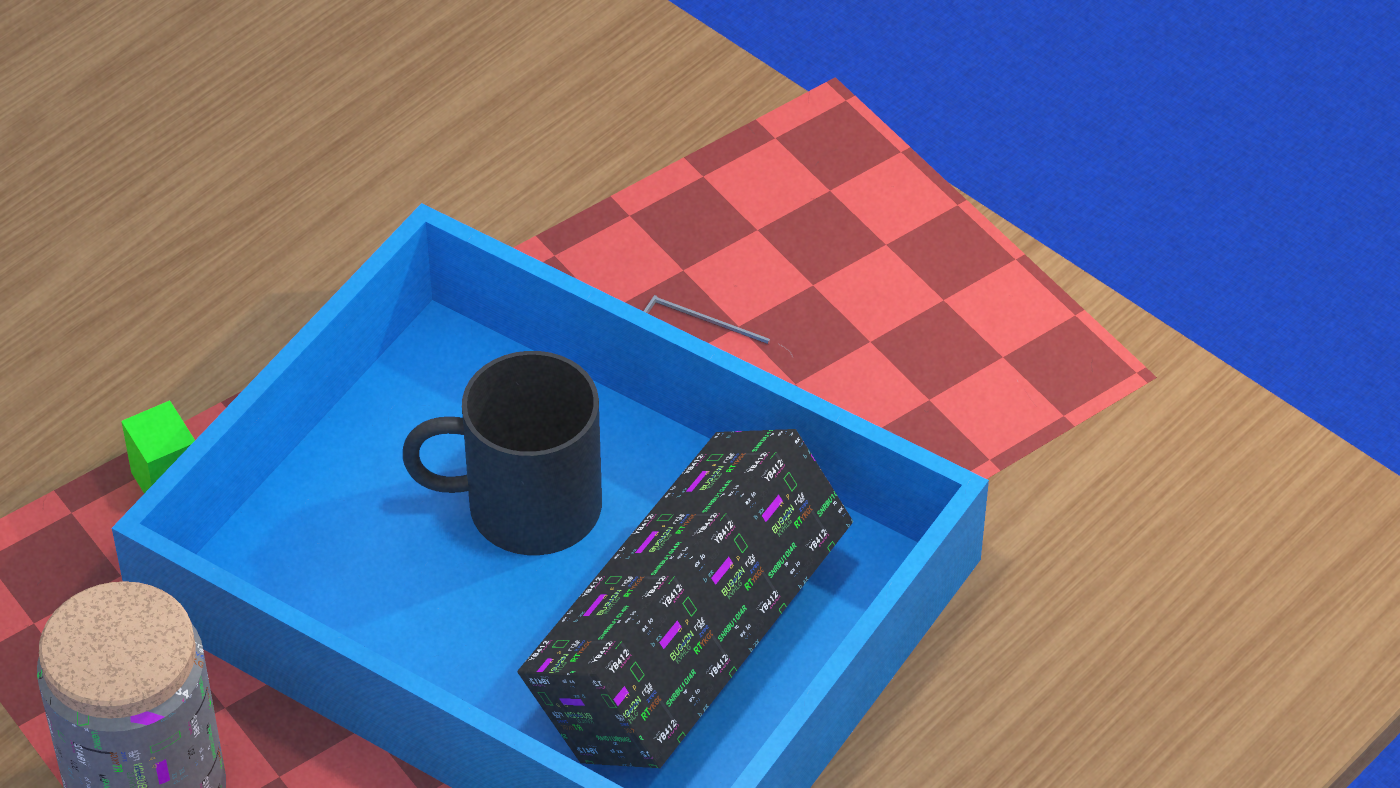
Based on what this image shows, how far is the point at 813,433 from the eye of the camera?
2.076 m

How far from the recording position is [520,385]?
2081 mm

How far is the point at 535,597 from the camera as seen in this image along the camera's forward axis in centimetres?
206.4

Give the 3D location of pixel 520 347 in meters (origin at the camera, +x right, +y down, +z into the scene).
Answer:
(-0.111, -0.029, 2.188)

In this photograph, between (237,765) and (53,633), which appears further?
(237,765)

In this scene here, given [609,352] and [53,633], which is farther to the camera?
[609,352]

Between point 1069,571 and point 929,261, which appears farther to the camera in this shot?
point 929,261

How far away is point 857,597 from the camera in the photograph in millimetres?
2064

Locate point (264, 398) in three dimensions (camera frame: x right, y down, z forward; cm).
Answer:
(-25.5, 0.3, 207.4)

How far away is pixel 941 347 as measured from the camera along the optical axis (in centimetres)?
219.2

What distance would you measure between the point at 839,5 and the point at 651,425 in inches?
60.70

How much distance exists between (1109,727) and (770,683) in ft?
0.637

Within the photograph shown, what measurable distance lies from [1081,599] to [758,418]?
0.218 metres

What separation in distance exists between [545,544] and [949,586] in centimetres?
23.8

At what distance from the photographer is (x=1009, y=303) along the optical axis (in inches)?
87.22

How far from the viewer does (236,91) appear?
233.5 centimetres

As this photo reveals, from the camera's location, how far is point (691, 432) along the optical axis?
214.4 cm

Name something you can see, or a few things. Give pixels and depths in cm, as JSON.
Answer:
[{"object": "jar", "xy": [128, 692], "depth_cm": 184.7}, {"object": "mug", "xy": [519, 483], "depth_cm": 203.2}]
